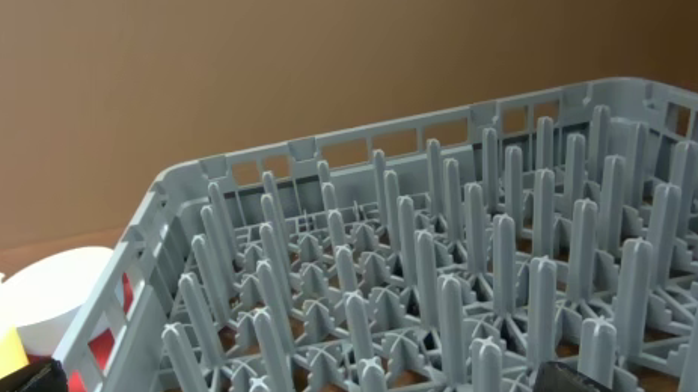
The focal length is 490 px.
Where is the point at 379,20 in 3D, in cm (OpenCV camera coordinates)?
(3.3, -19.8, 56.2)

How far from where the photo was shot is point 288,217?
0.518 meters

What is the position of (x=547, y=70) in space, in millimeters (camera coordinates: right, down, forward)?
(236, -151, 614)

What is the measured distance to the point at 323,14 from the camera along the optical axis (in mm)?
551

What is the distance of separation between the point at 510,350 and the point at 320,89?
1.205 ft

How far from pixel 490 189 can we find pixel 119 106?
429mm

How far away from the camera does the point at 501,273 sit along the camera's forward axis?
34.6 centimetres

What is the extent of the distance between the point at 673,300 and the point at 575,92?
0.244 metres

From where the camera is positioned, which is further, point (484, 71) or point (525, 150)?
point (484, 71)

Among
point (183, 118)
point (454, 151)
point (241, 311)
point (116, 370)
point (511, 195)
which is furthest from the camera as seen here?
point (183, 118)

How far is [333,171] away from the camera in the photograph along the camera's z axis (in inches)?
20.00

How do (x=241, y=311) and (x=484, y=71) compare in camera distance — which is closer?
(x=241, y=311)

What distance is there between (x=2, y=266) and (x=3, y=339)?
35.7 cm

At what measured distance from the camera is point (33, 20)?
1.675ft

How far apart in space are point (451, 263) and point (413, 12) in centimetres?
30.2

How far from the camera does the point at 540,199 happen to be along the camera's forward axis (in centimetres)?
39.3

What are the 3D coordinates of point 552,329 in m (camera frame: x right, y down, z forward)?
(0.117, 0.078, 0.294)

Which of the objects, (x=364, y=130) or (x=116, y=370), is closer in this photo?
(x=116, y=370)

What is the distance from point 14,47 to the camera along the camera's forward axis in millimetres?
518

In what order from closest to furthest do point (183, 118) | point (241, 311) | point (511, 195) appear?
point (241, 311) < point (511, 195) < point (183, 118)

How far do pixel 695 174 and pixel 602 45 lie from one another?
0.223m

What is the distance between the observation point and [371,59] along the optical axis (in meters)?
0.579

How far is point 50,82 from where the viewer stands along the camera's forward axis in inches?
21.23
